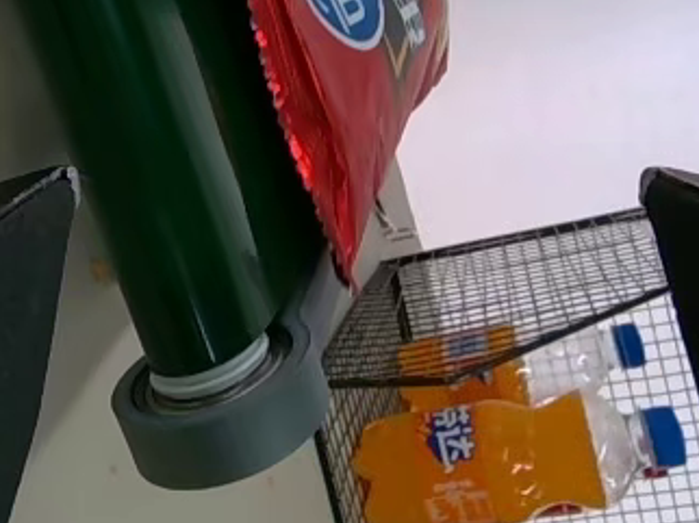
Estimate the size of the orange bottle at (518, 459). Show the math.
Actual size ≈ 15.8 cm
Edge pixels: (367, 481), (683, 436)
Apparent size = sqrt((683 - 367)^2 + (481 - 436)^2) = 319 px
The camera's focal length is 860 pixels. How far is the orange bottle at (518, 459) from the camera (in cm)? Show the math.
Depth = focal length * actual size / apparent size = 860 * 15.8 / 319 = 42.6 cm
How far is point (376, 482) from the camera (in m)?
0.445
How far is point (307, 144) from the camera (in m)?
0.168
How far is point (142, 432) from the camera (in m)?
0.160
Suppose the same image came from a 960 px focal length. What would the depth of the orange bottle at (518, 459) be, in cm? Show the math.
Depth = focal length * actual size / apparent size = 960 * 15.8 / 319 = 47.5 cm
